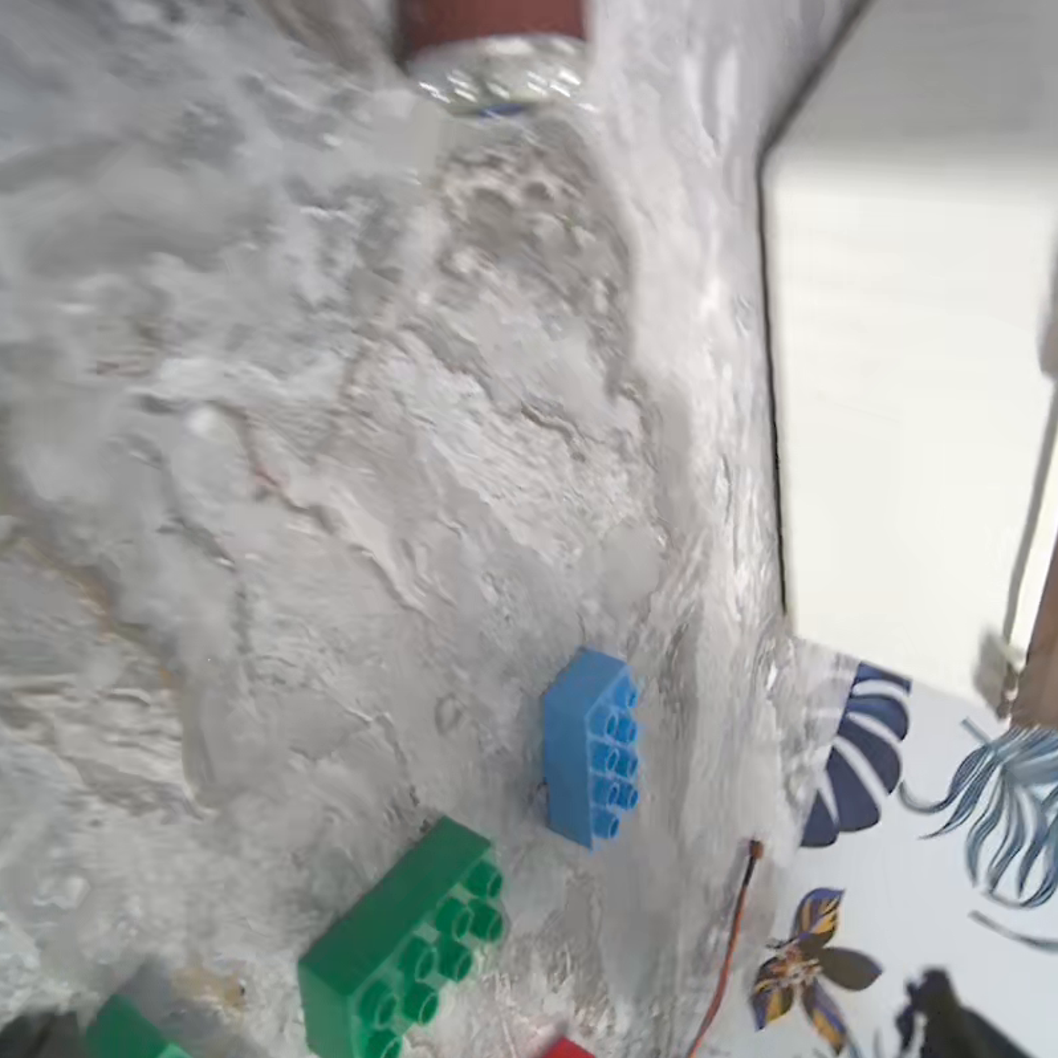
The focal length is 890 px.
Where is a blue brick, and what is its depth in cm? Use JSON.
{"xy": [586, 709], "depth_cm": 30.6}
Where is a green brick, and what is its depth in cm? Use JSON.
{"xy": [419, 930], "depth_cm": 24.3}
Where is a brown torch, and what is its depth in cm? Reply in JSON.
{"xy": [499, 52], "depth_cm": 17.2}
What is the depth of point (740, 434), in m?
0.422
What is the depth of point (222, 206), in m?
0.164
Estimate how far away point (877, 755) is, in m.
0.889
